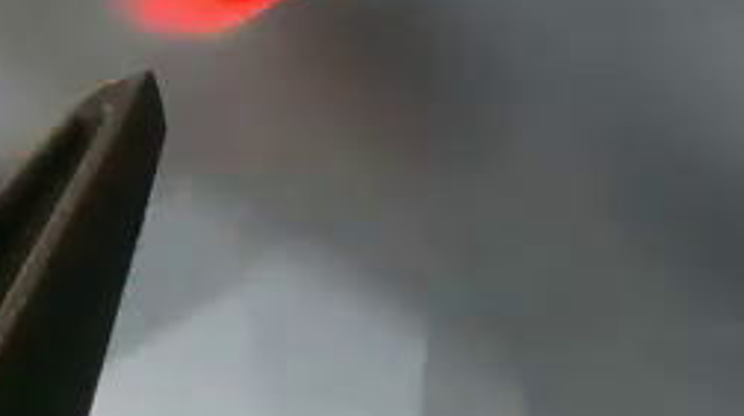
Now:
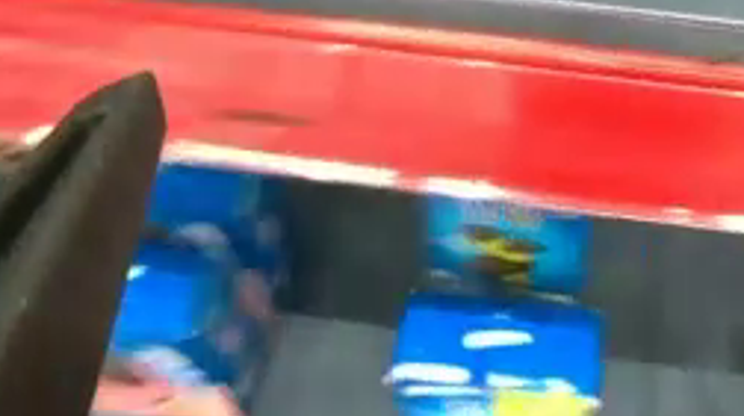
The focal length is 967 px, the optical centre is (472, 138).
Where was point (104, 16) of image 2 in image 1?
out of view
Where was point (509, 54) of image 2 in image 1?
out of view
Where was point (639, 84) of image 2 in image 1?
out of view
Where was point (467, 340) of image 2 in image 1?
out of view
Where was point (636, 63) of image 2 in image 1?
out of view
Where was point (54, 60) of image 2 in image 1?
out of view
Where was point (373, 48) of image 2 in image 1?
out of view
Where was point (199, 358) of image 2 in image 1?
out of view
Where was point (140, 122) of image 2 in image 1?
on the gripper
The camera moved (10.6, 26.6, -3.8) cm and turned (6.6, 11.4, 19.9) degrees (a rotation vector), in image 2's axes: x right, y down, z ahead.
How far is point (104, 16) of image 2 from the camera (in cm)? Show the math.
In image 1: out of view, so can't triangulate
Depth by eye ≈ 22.3 cm
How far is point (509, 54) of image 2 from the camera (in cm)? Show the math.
In image 1: out of view, so can't triangulate
Depth by eye ≈ 21.2 cm
